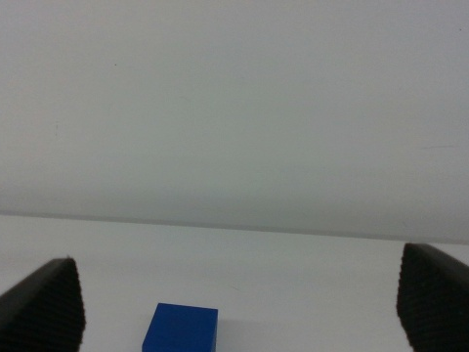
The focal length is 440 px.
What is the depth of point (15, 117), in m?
0.605
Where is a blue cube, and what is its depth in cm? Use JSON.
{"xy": [183, 326], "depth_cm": 37.4}
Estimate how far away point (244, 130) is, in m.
0.608
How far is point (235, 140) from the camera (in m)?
0.614
